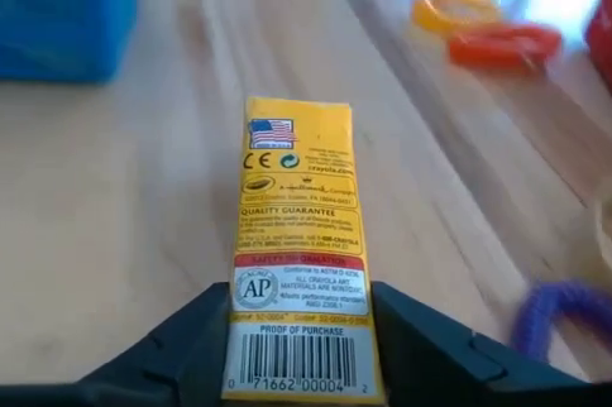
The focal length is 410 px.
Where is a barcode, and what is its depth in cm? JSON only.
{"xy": [278, 357], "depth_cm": 9.1}
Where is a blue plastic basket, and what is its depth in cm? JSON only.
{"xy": [28, 38], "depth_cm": 15.3}
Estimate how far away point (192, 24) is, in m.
0.221
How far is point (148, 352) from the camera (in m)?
0.067
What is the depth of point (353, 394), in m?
0.087
